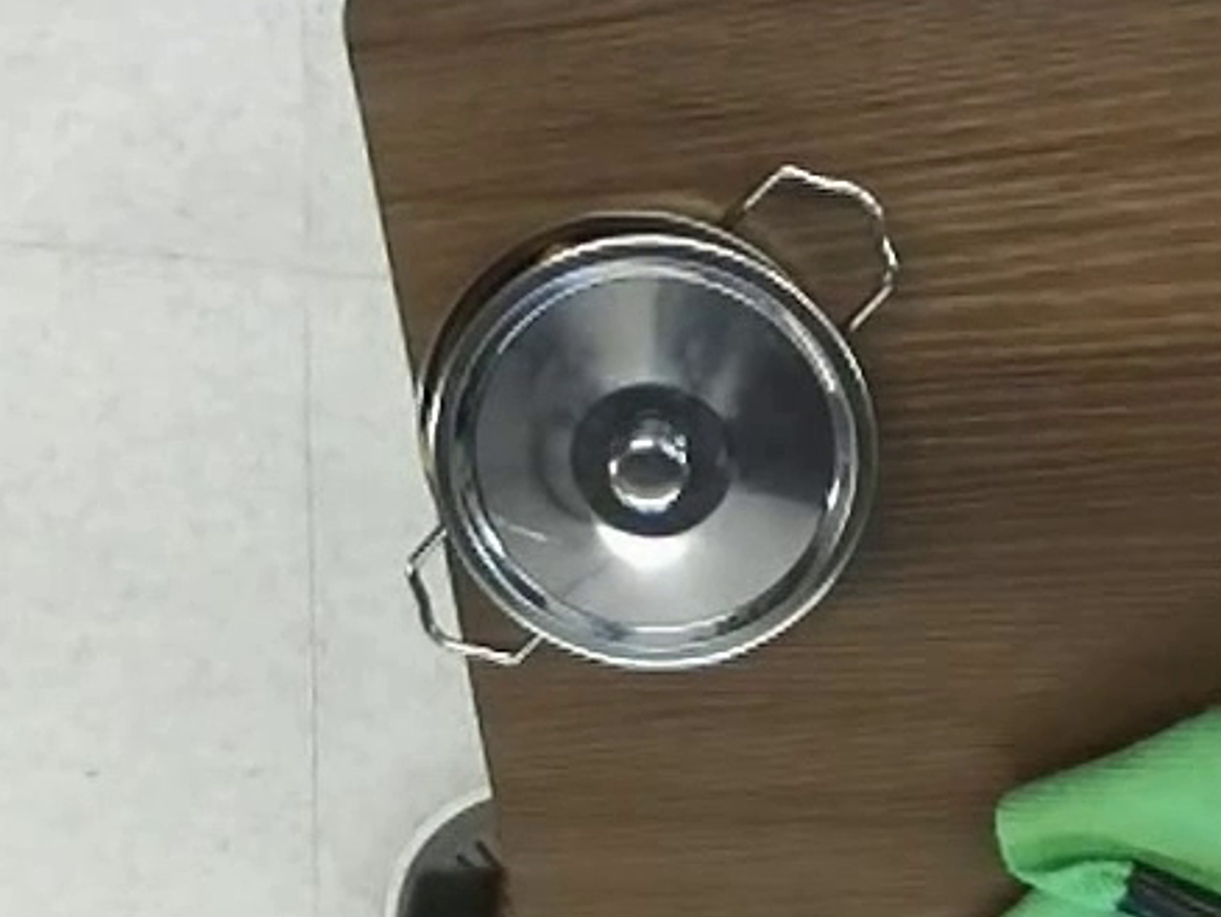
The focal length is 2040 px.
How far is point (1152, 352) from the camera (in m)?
0.472
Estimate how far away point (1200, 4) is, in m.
0.442
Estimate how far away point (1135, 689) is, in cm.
50.5
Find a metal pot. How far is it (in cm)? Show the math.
Position in the image: (645, 413)
Edge pixels: (632, 667), (668, 211)
Size in the image = sqrt((668 - 632)^2 + (667 - 211)^2) = 457 px
True size ≈ 11.0 cm
Distance from the camera = focal length * true size / size in the image = 2040 * 11.0 / 457 = 49.1 cm
